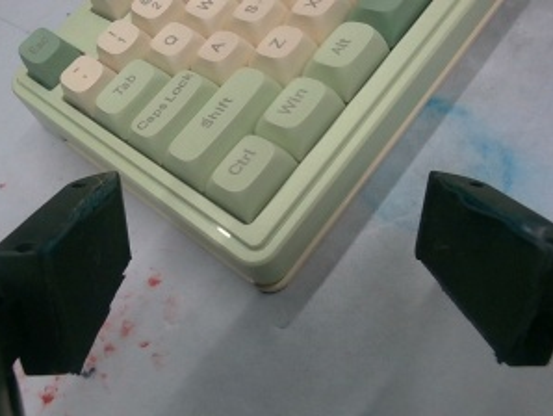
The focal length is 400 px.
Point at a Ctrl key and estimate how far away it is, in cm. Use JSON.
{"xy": [257, 168], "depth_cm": 10.9}
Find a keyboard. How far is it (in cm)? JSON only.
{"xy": [245, 101], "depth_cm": 11.9}
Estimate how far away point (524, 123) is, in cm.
12.2
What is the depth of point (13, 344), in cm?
7.1
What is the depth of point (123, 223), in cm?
10.1
